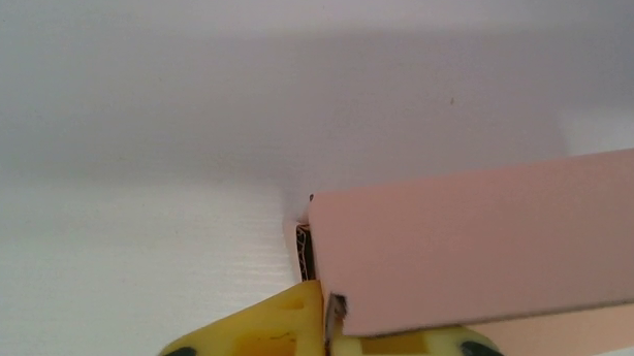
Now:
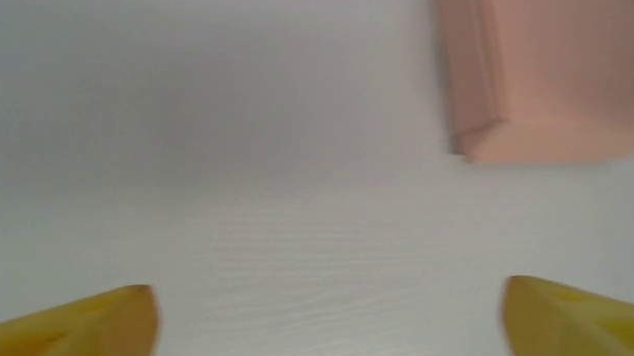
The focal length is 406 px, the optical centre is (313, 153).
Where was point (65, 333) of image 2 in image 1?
on the gripper
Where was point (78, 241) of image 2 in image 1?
out of view
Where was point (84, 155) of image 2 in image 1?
out of view
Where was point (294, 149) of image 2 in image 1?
[201, 161]
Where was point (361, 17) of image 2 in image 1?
out of view
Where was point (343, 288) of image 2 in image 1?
hidden
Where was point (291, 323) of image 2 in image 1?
out of view
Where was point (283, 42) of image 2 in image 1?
[194, 35]
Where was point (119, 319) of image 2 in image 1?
on the gripper
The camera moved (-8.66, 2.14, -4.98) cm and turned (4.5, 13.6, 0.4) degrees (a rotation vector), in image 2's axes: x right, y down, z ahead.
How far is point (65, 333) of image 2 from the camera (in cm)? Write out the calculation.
Same point in image 1: it moves with the camera, so can't triangulate
Depth ≈ 7.0 cm
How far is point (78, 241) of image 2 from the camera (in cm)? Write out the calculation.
Same point in image 1: out of view, so can't triangulate
Depth ≈ 18.3 cm
